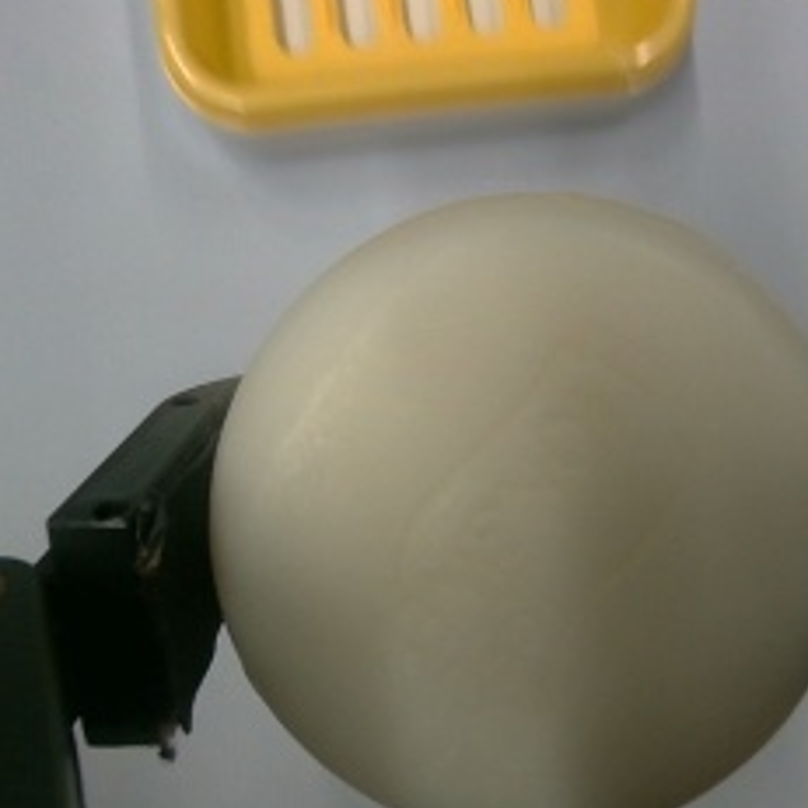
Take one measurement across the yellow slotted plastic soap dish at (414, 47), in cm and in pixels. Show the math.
Actual size ≈ 12.3 cm
Edges: (162, 54), (680, 54)
Apparent size = 680 - 162 = 518 px
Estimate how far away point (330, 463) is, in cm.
6.4
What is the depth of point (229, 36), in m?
0.20
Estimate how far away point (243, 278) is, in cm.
21.4
